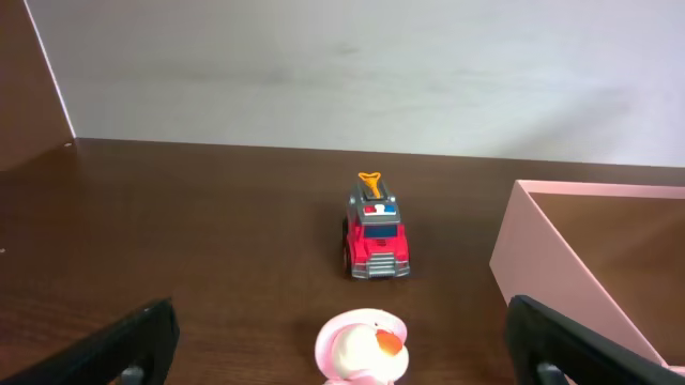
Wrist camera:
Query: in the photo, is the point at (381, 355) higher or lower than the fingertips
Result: lower
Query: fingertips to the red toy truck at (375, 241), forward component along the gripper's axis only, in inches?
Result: 8.3in
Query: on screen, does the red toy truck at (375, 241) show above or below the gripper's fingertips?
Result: above
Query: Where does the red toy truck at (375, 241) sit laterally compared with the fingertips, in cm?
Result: 3.1cm right
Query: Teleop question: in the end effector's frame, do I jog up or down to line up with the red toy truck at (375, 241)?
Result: down
